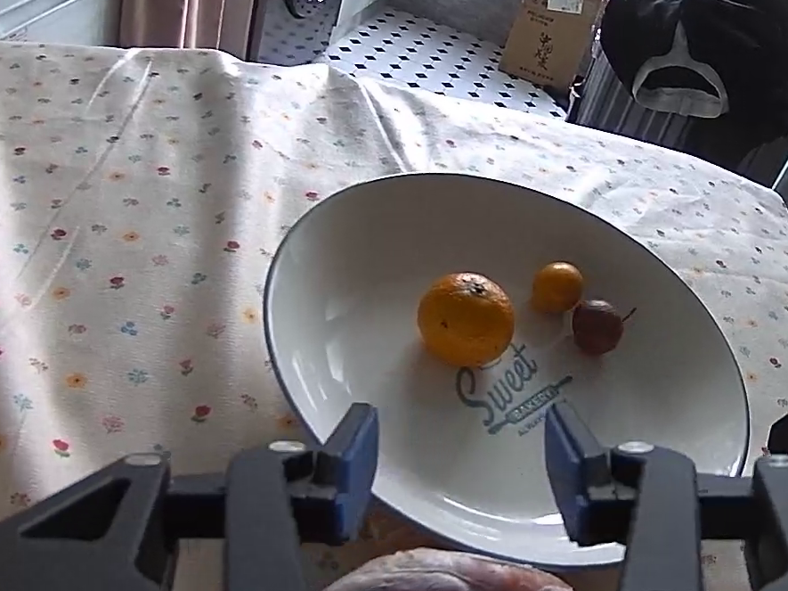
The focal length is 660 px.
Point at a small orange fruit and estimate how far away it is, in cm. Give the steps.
Pixel: (465, 311)
Edge pixels: (418, 320), (513, 320)
Size in the image = 513 − 418 = 95 px
True size ≈ 4.0 cm
Distance from the camera = focal length × true size / size in the image = 660 × 4.0 / 95 = 27.8 cm
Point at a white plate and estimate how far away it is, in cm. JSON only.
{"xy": [460, 455], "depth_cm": 25.0}
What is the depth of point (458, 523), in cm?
20.9
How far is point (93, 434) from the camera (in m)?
0.209
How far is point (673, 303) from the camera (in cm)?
32.1
